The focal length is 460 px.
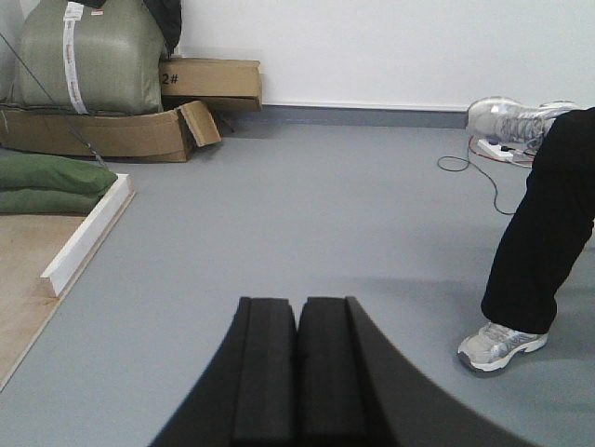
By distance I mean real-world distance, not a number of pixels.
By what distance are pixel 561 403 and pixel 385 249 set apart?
0.694 meters

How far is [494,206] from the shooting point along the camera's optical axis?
1.909 meters

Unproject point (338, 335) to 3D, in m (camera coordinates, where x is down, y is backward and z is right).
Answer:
(0.030, -0.111, 0.010)

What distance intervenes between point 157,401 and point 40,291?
1.883ft

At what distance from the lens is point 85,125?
2.065 m

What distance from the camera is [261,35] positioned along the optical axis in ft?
7.887

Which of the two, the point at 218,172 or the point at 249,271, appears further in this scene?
the point at 218,172

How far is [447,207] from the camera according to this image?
1.894 m

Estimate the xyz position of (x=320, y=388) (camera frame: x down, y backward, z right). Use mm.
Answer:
(37, -96, 5)

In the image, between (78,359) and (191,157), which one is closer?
(78,359)

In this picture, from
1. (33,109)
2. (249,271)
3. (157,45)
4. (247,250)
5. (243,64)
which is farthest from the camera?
(243,64)

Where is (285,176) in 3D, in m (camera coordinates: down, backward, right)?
(-0.151, -2.095, -0.050)

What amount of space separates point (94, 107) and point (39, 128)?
0.308 meters

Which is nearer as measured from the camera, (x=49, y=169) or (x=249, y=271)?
(x=249, y=271)

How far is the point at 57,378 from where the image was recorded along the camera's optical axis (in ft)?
3.797

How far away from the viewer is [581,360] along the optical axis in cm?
123.8

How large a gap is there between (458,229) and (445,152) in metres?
0.709

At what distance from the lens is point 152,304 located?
1.384 meters

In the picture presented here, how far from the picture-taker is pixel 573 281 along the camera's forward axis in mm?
1510

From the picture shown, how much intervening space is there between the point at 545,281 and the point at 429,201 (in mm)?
814

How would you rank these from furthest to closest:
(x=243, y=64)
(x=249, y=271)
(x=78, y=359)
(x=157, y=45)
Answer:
(x=243, y=64) > (x=157, y=45) > (x=249, y=271) > (x=78, y=359)

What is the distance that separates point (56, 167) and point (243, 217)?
2.314 ft

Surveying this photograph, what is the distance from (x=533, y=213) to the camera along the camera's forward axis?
1.099m
